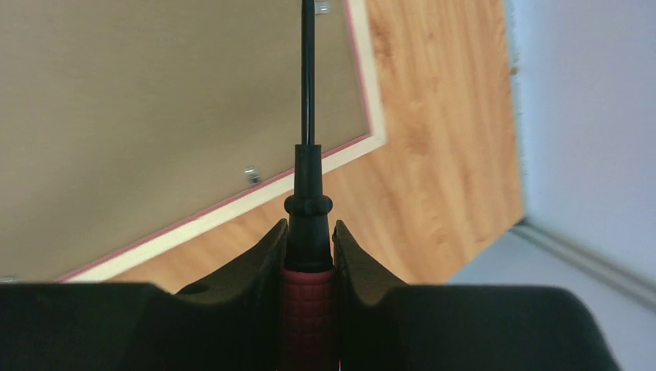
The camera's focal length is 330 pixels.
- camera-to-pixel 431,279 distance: 19 inches.
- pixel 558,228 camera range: 20 inches.
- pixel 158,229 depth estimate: 10 inches.
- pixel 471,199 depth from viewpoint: 17 inches.
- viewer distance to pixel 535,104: 16 inches.
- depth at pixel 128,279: 11 inches.
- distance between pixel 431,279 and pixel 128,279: 15 inches.
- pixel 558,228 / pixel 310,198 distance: 21 inches.
